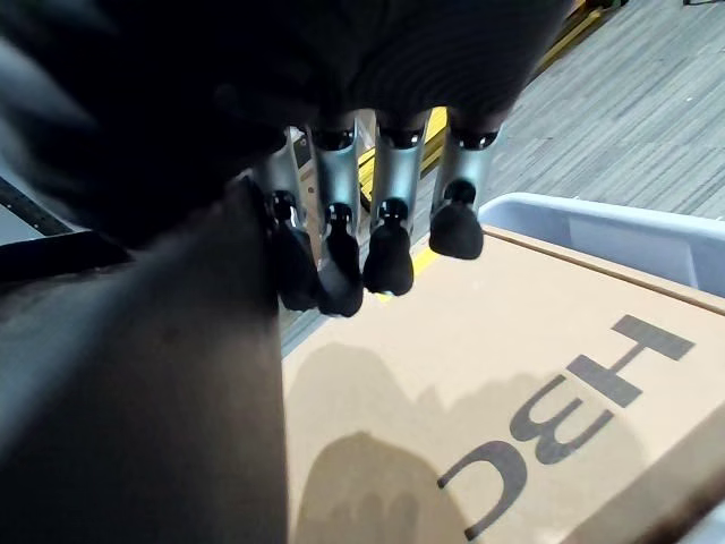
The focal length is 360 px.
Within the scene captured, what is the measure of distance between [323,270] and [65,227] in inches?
37.69

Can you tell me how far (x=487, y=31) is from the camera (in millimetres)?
56

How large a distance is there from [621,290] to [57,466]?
0.277m

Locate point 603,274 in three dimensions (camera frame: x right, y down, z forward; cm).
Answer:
(17.1, -1.1, 23.9)

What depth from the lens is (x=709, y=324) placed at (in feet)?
0.615

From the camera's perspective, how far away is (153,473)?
0.198 ft

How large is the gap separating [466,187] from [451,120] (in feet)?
0.074

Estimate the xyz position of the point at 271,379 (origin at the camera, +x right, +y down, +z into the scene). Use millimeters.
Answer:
(-17, 20, 81)

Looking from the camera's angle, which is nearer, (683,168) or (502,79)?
(502,79)

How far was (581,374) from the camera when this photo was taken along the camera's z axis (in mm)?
208

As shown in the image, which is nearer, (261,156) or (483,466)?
(261,156)

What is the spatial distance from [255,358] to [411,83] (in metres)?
0.061

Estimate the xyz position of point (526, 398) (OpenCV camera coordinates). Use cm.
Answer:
(10.9, 6.5, 21.8)

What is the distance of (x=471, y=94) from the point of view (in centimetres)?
6.8

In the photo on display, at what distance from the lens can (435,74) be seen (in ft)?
0.205

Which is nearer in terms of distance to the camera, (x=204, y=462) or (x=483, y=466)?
(x=204, y=462)

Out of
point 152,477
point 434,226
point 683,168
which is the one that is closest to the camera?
point 152,477

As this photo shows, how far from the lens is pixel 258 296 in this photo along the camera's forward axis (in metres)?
0.078

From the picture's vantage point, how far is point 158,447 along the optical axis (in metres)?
0.060

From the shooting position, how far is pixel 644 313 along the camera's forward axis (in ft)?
0.685

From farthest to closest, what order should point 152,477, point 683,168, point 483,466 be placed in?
point 683,168 > point 483,466 > point 152,477
